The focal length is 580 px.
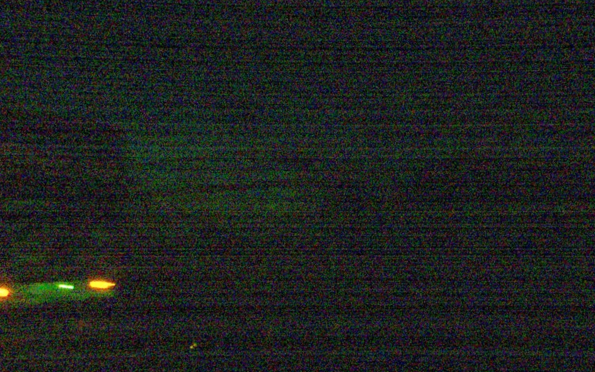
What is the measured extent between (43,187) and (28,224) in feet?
2.05

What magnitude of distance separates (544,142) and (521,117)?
0.74 meters

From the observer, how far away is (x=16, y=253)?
398 inches

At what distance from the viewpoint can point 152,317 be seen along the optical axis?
12251 mm

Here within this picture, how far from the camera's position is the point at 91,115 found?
10.9m

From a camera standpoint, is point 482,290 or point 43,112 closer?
point 43,112

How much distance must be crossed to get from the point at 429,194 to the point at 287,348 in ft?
92.2

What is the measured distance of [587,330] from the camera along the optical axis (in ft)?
30.5

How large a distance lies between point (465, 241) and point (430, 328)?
27.3 meters

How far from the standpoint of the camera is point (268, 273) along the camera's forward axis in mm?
15498

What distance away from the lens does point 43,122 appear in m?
10.2

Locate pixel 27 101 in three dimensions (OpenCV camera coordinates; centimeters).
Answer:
(-426, -127, 1014)

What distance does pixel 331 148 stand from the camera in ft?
52.1

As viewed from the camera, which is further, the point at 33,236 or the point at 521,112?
the point at 521,112

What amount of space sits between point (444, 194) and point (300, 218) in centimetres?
2078

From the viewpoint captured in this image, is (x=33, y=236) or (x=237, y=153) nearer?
(x=33, y=236)

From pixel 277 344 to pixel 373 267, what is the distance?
5.49 meters

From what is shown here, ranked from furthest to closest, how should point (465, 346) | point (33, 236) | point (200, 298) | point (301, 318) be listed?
point (200, 298), point (301, 318), point (33, 236), point (465, 346)

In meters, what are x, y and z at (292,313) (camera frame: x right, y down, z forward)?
(-0.09, 2.64, 12.52)

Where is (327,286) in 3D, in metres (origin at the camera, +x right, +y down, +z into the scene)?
(0.83, 2.58, 15.40)

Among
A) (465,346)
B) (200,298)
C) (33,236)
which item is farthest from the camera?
(200,298)

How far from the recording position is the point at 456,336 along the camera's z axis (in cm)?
895

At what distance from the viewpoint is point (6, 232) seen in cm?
1031
